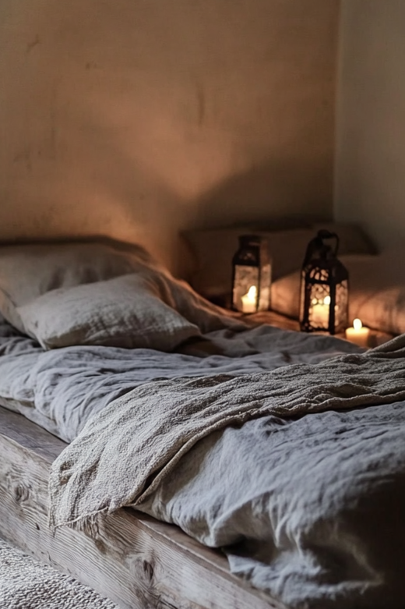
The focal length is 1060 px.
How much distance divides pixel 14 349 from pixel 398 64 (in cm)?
184

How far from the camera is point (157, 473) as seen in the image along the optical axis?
81.4 inches

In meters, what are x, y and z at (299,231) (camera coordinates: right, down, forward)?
(0.35, -0.26, 3.86)

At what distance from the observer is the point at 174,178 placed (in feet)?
12.5

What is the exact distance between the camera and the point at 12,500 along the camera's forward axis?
2.62 m

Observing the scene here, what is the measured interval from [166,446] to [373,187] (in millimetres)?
2262

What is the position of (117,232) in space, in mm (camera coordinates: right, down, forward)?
(-301, -253, 3739)

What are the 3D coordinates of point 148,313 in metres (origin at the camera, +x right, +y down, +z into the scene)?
(-0.15, 0.02, 3.02)

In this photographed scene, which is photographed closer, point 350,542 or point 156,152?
point 350,542

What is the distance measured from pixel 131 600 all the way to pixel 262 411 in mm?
492

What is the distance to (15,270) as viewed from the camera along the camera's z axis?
10.6ft

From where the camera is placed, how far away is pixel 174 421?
84.2 inches

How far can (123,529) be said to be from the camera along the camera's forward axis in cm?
219

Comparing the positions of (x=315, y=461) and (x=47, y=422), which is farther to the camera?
(x=47, y=422)

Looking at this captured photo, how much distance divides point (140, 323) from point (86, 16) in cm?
118

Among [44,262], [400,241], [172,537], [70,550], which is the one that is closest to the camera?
[172,537]

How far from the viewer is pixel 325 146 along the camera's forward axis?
13.8 ft

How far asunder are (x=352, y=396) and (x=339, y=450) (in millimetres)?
396

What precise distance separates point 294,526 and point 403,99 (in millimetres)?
2493

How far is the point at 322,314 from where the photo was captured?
3390 millimetres

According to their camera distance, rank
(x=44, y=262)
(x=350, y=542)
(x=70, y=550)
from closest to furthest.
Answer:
1. (x=350, y=542)
2. (x=70, y=550)
3. (x=44, y=262)

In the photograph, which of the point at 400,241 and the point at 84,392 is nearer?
the point at 84,392

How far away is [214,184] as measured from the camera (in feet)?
12.9
